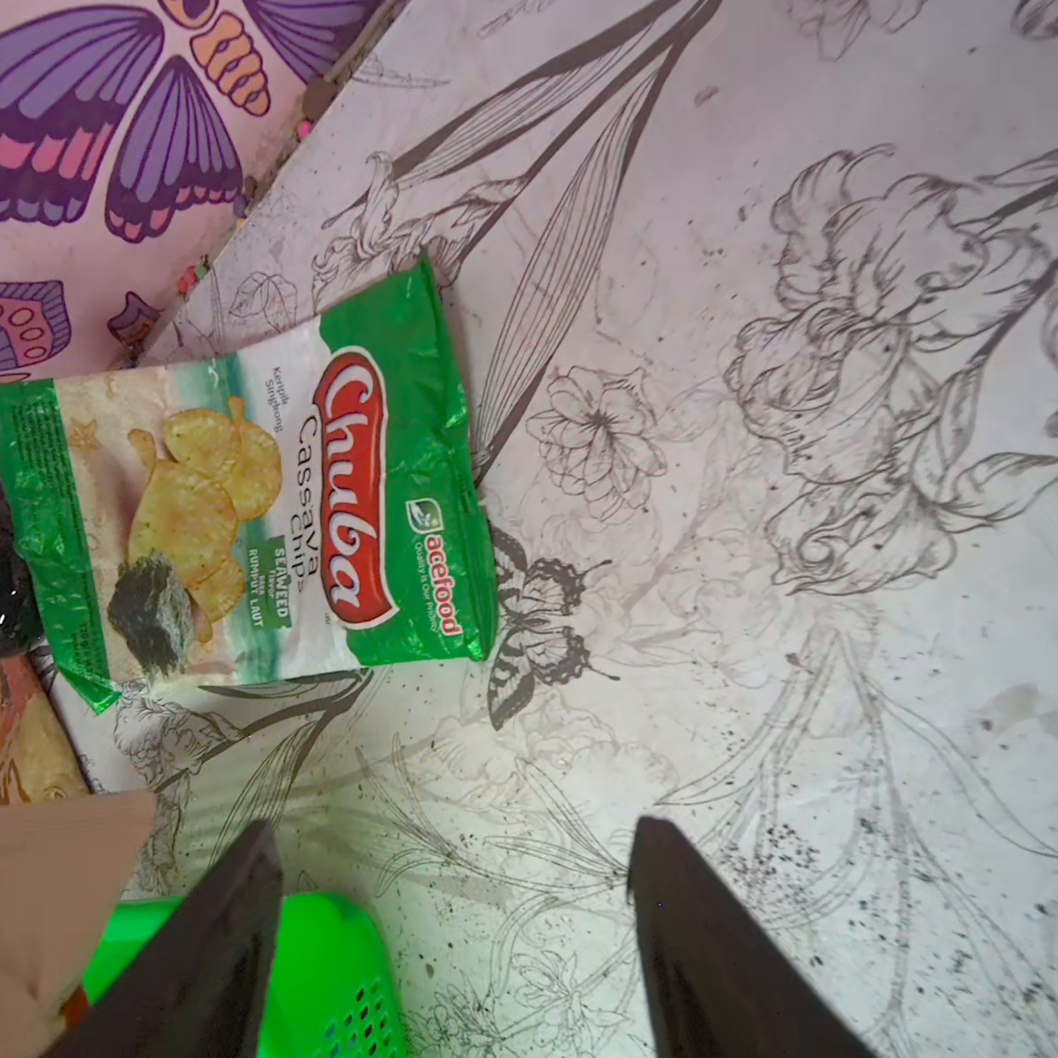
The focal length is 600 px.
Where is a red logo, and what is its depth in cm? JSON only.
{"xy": [353, 383], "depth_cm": 31.8}
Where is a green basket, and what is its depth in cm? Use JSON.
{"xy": [329, 1016], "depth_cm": 26.2}
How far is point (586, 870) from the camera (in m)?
0.256
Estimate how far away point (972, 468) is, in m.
0.187
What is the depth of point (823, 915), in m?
0.208
